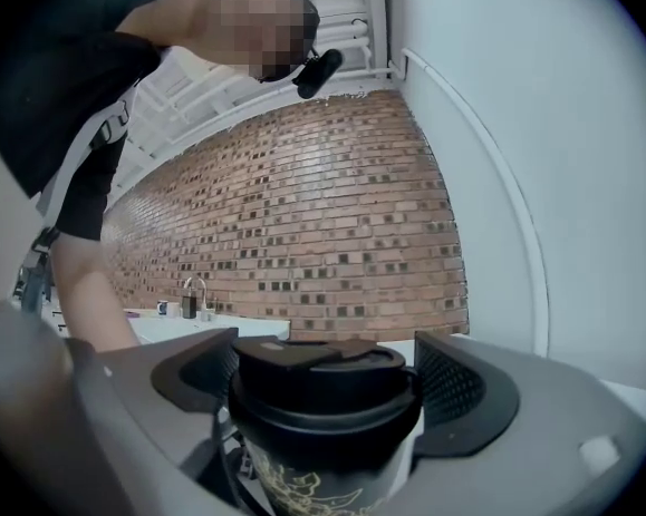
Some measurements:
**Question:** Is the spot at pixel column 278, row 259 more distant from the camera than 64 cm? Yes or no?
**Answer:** yes

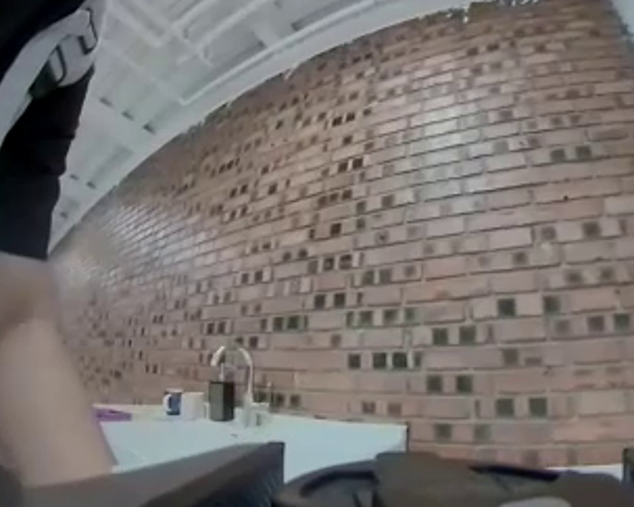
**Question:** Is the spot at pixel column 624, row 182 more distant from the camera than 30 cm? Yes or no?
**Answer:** yes

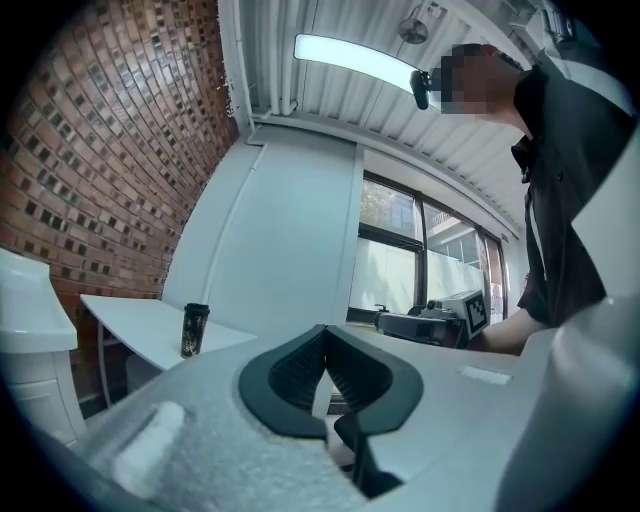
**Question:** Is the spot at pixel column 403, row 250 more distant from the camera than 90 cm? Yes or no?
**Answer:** yes

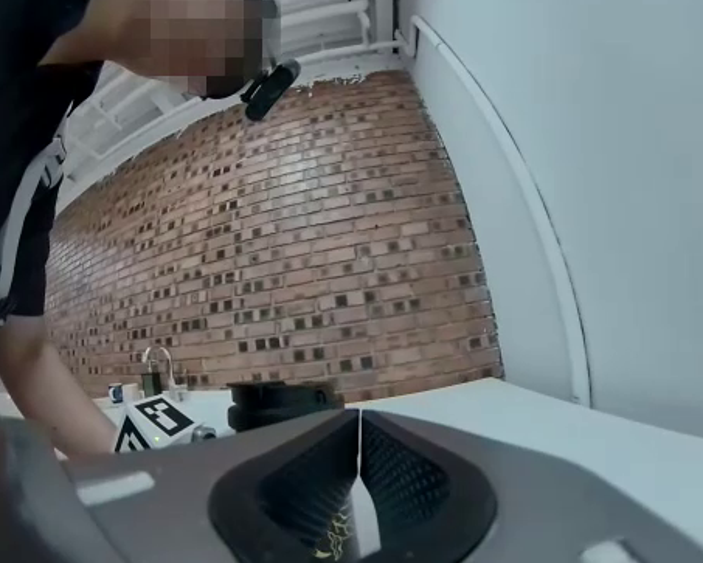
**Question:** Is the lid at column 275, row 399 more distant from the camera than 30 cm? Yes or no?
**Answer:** no

